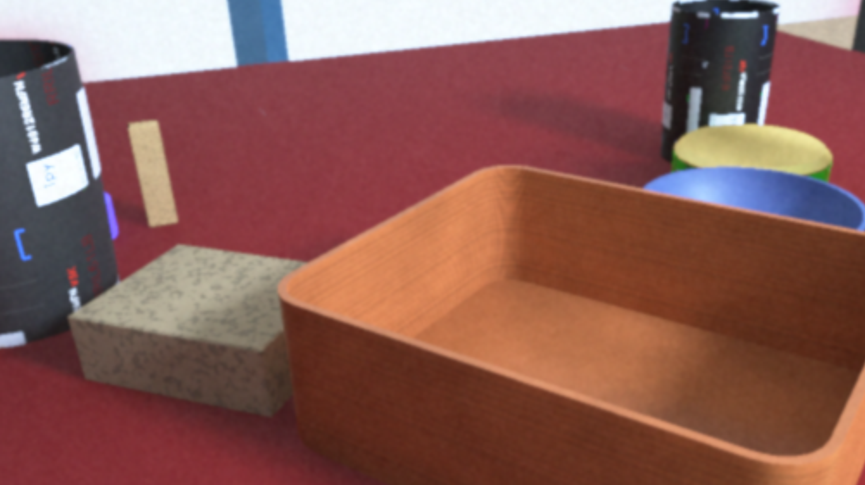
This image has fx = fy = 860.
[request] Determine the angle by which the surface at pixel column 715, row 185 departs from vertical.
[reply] 25 deg.
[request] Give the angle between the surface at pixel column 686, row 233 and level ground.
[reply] 90 deg.
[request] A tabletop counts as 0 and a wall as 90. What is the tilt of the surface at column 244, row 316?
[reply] 0 deg.
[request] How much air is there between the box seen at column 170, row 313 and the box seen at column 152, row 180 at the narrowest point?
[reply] 10.2 centimeters.
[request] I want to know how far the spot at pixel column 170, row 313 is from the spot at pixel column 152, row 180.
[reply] 16.9 centimeters.
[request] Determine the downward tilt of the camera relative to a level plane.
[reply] 24 deg.
